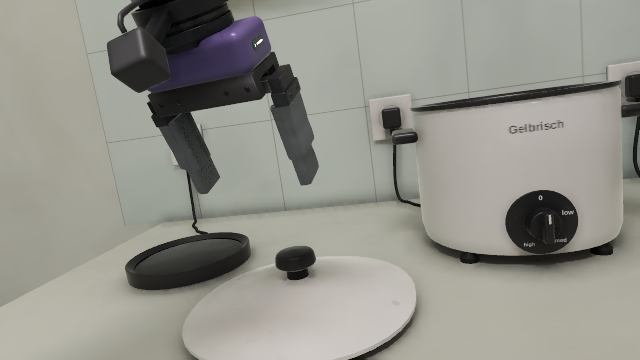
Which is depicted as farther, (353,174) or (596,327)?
(353,174)

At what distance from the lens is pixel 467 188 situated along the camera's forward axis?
0.468 m

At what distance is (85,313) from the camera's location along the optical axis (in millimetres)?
502

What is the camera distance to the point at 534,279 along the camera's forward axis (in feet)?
1.405

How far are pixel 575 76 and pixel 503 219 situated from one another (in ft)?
1.526

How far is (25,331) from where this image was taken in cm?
47.5

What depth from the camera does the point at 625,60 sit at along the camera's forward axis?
0.736 metres

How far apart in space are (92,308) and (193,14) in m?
0.416

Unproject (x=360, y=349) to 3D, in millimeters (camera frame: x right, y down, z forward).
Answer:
(33, 136, 330)

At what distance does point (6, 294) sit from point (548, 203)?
1282 mm

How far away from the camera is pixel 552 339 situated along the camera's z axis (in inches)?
12.80

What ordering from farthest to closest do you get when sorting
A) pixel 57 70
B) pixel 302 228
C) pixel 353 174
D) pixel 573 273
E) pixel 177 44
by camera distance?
pixel 57 70, pixel 353 174, pixel 302 228, pixel 573 273, pixel 177 44

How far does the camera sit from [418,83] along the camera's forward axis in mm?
805

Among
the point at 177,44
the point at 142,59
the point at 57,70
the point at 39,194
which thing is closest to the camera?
the point at 142,59

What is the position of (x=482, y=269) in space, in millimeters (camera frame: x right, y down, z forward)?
(185, 102, 469)

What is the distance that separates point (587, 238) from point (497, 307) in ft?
0.490

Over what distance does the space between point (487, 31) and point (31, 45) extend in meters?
0.987

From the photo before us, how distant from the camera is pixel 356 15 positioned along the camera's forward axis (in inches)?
31.58

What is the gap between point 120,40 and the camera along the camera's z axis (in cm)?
22.5

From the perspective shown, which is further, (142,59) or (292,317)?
(292,317)

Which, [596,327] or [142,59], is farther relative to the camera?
[596,327]

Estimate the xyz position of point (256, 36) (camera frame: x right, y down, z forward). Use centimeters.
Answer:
(-4.6, -10.4, 29.8)

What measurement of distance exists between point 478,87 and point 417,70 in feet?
0.394
